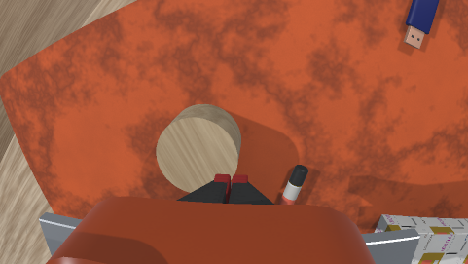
**After a 4 centimetres push forward along its pointing axis, is the end effector still shy of the USB stick?**
yes

**Which way, and how far, should the hand shift sideways to be centered on the cylinder?**
About 2.2 centimetres to the left, I think.

**Give the lateral move that would center the gripper on the box at column 430, row 263.**
Something like 16.1 centimetres to the right.

